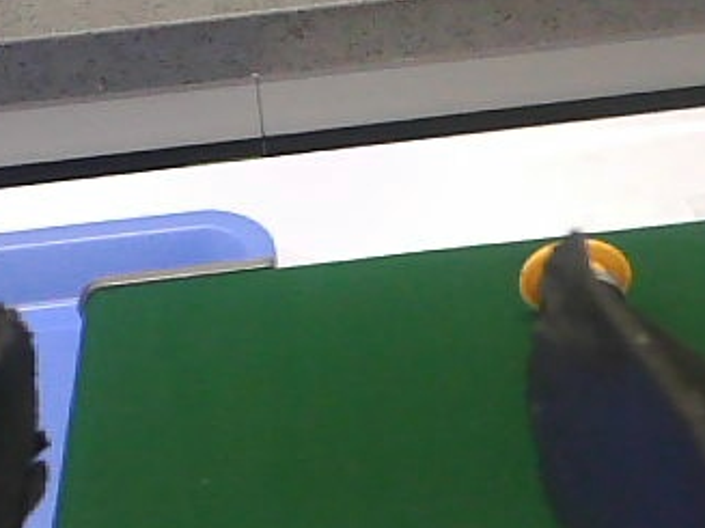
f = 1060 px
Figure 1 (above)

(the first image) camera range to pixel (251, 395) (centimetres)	38.4
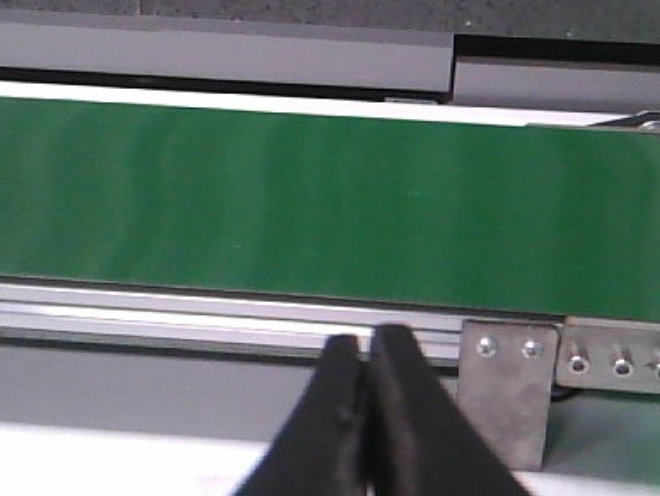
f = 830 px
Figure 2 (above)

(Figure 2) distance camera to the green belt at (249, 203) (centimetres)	35.2
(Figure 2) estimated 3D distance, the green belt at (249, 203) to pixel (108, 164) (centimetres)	7.5
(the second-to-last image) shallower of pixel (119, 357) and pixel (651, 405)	pixel (651, 405)
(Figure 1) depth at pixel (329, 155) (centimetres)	61.0
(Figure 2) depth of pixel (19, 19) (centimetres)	58.2
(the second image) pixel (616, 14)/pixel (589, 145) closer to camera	pixel (589, 145)
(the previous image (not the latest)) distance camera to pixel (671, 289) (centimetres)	41.3
